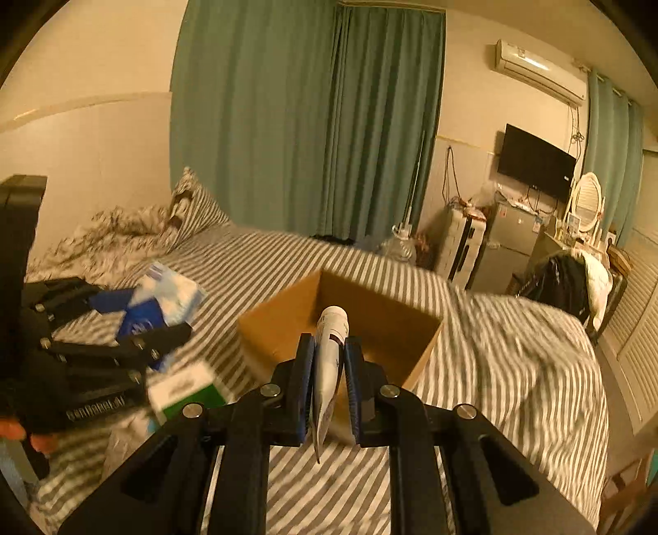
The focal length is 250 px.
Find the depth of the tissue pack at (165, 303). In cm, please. 14.7 cm from the camera.
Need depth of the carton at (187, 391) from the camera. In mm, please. 247 mm or so.
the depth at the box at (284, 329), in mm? I'd estimate 404 mm.
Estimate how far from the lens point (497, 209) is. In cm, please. About 143.2 cm.
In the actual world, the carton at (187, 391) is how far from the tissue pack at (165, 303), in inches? 6.5 in
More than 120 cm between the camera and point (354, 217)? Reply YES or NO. YES.
